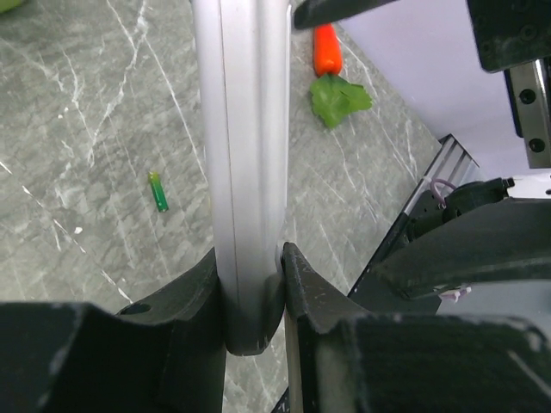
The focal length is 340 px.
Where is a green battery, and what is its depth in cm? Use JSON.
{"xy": [153, 176], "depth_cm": 35.0}
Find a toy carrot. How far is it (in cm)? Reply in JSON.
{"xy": [328, 59], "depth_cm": 52.5}
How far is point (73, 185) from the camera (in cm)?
31.8
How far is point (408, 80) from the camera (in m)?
0.669
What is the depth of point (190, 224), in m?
0.360
